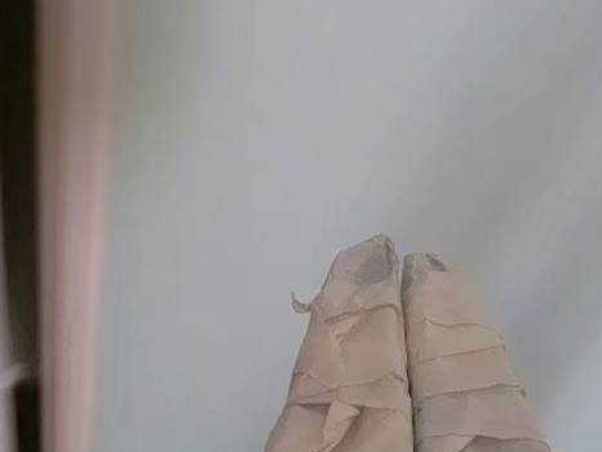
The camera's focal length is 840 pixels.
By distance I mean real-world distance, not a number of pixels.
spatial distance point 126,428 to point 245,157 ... 195 mm
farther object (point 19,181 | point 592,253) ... point 592,253
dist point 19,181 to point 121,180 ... 37 mm
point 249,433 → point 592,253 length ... 214 mm
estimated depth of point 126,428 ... 448 mm
